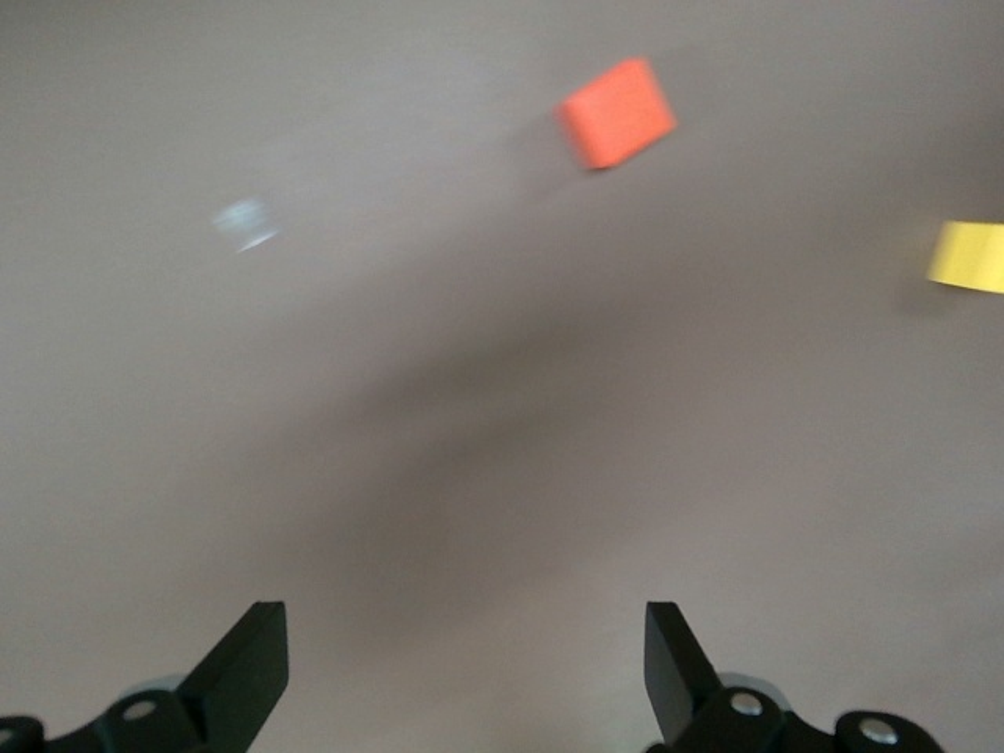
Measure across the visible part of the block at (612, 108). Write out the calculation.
True size ≈ 5.0 cm
Opposite edges: (595, 80), (638, 149)
Apparent size = √((638 - 595)² + (149 - 80)²) = 81 px
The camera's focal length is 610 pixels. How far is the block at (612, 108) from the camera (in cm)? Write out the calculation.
Depth = focal length × true size / apparent size = 610 × 5.0 / 81 = 37.7 cm
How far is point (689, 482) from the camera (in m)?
0.525
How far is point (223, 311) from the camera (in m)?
0.434
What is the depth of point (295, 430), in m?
0.467
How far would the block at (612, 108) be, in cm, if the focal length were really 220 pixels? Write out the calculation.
Depth = focal length × true size / apparent size = 220 × 5.0 / 81 = 13.6 cm
